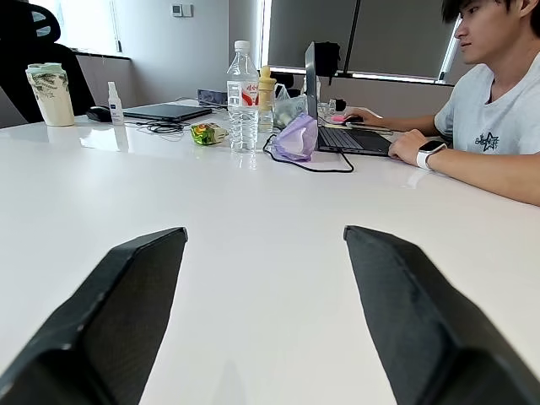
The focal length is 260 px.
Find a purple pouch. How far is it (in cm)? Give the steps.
Pixel: (295, 143)
Edge pixels: (289, 158), (307, 115)
Size in the image = sqrt((307 - 289)**2 + (158 - 115)**2) = 47 px
Actual size ~ 10.7 cm
Distance from the camera = focal length * actual size / size in the image = 260 * 10.7 / 47 = 59.2 cm
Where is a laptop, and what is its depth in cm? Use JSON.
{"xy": [332, 139], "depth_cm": 79.1}
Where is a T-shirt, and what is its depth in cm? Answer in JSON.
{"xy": [501, 126], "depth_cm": 61.0}
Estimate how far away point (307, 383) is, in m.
0.17
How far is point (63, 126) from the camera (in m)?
0.69
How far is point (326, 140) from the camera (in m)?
0.77
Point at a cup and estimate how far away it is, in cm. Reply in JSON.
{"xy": [47, 78], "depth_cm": 62.7}
